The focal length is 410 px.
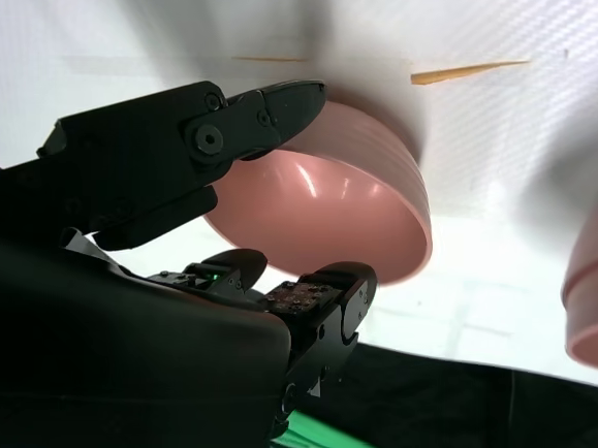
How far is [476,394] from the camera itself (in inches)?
29.57

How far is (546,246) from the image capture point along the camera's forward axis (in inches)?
10.52

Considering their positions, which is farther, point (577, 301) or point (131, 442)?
point (577, 301)

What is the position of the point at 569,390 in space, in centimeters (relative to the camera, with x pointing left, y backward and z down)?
(-46.5, -68.6, 28.7)

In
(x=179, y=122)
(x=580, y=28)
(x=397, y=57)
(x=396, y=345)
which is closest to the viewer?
(x=179, y=122)

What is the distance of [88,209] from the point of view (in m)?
0.075

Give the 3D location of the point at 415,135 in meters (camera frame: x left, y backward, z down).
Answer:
(-0.063, -0.220, -0.047)

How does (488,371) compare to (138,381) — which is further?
(488,371)

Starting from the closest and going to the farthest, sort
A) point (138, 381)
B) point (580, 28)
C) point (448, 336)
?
point (138, 381)
point (580, 28)
point (448, 336)

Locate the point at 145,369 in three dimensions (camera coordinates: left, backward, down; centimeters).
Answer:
(2.3, -6.1, 2.2)

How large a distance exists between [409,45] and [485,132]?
0.062 meters

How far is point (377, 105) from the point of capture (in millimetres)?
210

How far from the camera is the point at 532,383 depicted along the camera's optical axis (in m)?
0.712

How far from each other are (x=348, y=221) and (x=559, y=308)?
0.213 m

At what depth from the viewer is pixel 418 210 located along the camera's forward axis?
0.168 metres

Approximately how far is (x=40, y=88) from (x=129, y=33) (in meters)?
0.111

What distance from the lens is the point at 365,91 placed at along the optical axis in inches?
8.07

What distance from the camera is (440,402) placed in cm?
76.3

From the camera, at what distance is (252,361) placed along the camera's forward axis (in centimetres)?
7.8

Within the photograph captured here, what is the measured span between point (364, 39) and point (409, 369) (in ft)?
2.454

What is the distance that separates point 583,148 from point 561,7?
3.00 inches

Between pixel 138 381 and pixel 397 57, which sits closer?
pixel 138 381

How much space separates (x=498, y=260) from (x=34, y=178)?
0.303m
